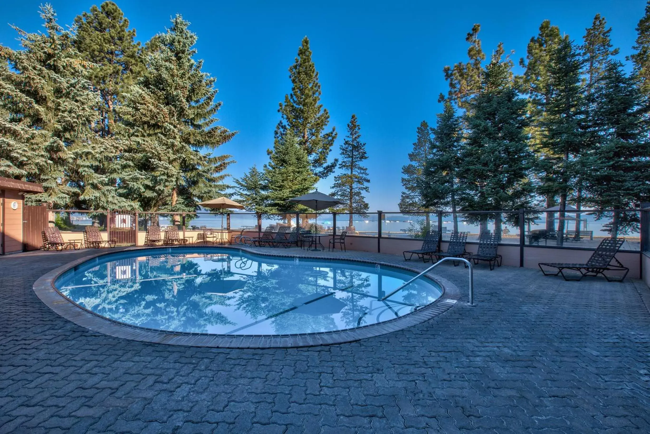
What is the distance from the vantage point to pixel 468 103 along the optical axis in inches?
728

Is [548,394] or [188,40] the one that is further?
[188,40]

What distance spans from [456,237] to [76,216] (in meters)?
20.4

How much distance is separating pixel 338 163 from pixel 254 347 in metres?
24.2

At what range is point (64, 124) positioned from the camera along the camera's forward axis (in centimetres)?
1497

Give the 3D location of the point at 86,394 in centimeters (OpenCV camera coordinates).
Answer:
(-165, 123, 199)

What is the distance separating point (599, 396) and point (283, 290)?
536 cm

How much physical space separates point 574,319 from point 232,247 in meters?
11.5

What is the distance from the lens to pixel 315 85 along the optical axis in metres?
22.0

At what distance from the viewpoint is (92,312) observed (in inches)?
148

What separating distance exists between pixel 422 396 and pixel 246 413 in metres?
1.21

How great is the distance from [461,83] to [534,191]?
34.3 ft

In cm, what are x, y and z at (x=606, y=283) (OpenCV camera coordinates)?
(565, 133, 574)

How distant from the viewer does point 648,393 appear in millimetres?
2059

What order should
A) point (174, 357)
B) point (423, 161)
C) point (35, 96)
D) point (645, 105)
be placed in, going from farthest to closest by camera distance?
point (423, 161) → point (35, 96) → point (645, 105) → point (174, 357)

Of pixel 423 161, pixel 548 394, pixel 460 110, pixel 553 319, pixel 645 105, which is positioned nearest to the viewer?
pixel 548 394

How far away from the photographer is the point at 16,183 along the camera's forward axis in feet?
29.5

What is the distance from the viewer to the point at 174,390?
2.06 metres

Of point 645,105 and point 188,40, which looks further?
point 188,40

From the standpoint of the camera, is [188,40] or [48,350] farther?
[188,40]

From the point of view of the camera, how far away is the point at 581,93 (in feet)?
44.8

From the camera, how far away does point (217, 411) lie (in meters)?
1.83

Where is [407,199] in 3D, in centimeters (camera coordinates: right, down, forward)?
(813, -168, 2833)
